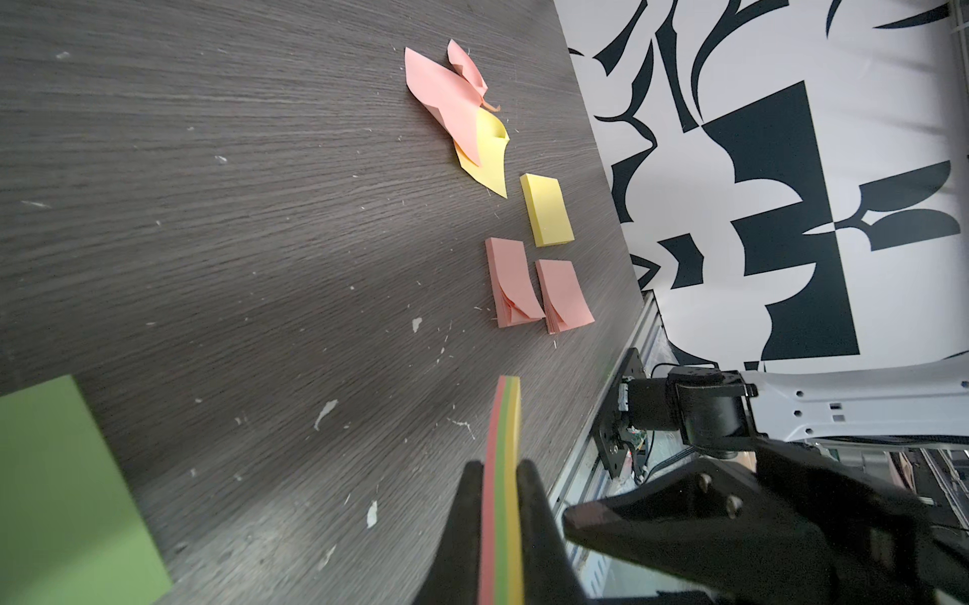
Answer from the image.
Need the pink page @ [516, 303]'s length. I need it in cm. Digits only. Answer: 7.5
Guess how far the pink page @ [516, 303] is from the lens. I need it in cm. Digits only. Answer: 30.3
